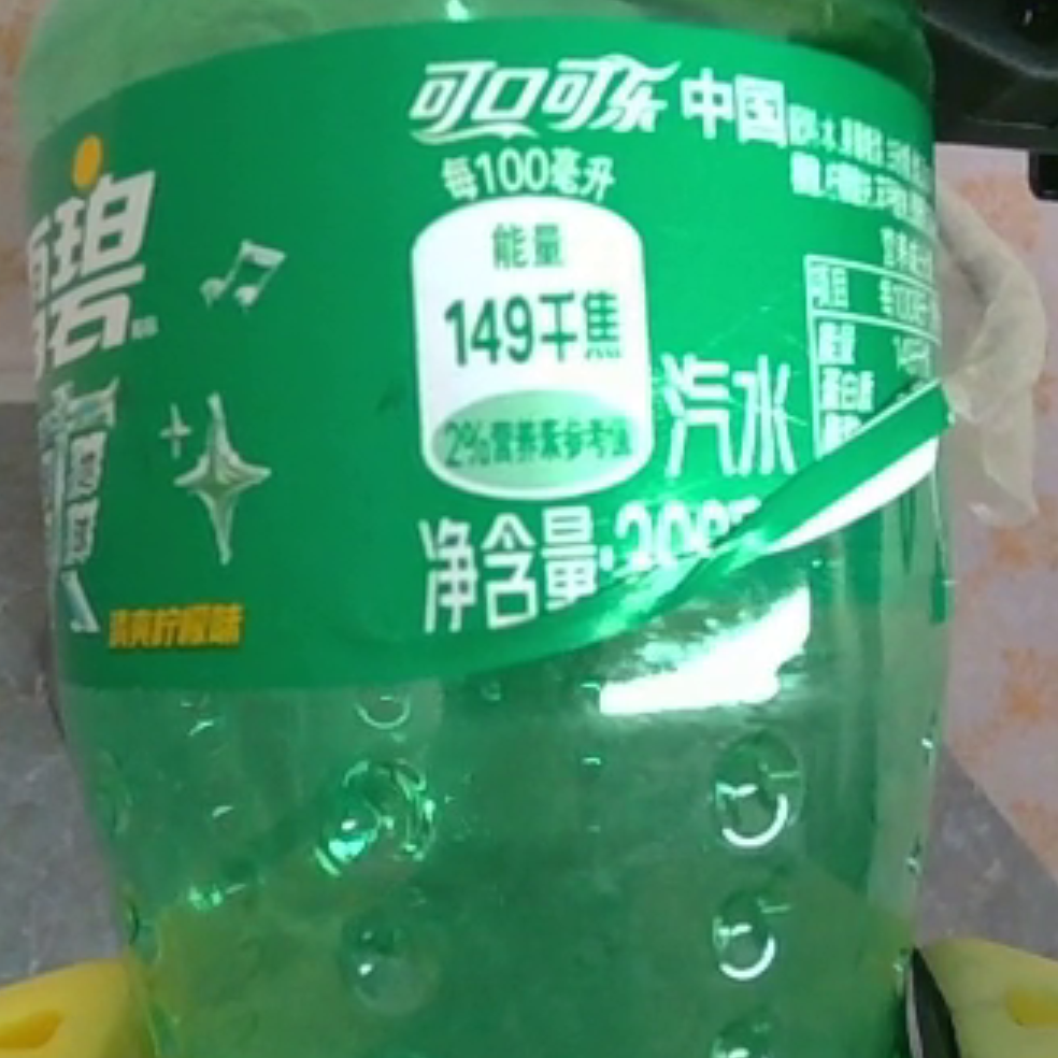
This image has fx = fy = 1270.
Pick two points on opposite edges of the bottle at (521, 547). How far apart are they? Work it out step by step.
Physical size ≈ 5.2 cm
Opposite edges: (50, 565), (946, 532)
Size in pixels = √((946 − 50)² + (565 − 532)²) = 897 px
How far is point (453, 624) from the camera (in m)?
0.060
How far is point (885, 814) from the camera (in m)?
0.070
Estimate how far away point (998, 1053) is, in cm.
7.5
